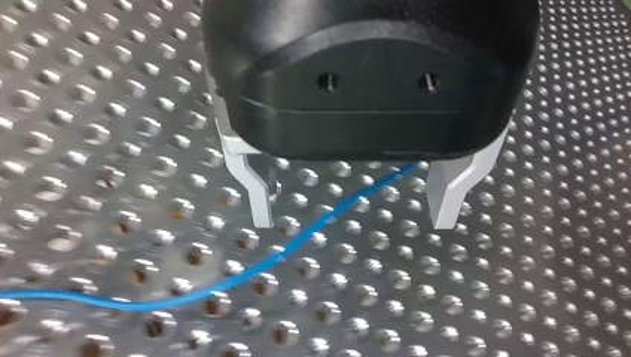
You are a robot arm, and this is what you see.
In the depth comparison of pixel (x=561, y=259) and pixel (x=67, y=275), the closer one is pixel (x=67, y=275).
In this photo, of pixel (x=481, y=198) and pixel (x=207, y=142), the more distant one is pixel (x=481, y=198).
Of pixel (x=161, y=325) and pixel (x=60, y=39), the more distant from the viewpoint is pixel (x=60, y=39).
The direct distance between pixel (x=481, y=198) and pixel (x=207, y=142) works out to 15.1 centimetres.
Pixel (x=161, y=325) lies at a distance from pixel (x=152, y=307) of about 0.7 centimetres.
The image puts pixel (x=152, y=307) at a depth of 15.6 centimetres.
Straight-line distance, pixel (x=60, y=39) to pixel (x=67, y=275): 10.6 centimetres.
